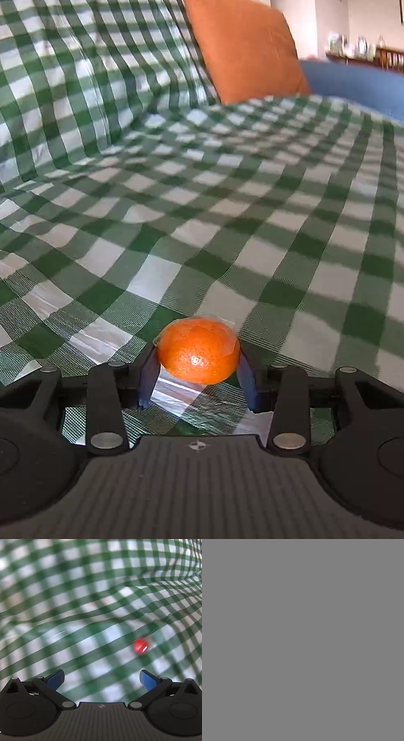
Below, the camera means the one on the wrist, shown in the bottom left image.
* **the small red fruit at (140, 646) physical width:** 3.4 cm.
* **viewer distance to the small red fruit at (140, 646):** 22.6 cm.
